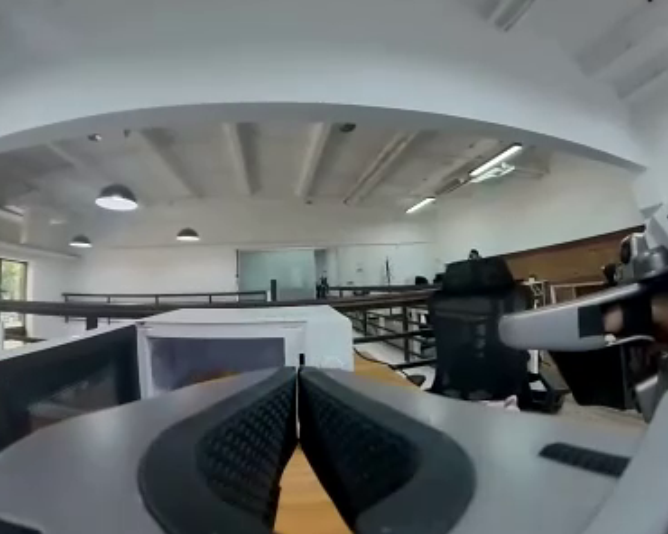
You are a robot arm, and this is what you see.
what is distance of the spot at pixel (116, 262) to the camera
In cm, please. about 405.8 cm
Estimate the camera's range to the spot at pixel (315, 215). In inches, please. about 201.2 in
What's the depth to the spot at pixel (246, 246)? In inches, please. about 186.8 in
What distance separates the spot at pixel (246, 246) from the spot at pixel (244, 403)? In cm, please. about 493.6 cm
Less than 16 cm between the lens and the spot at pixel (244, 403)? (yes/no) yes
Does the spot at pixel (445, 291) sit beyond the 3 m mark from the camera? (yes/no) no
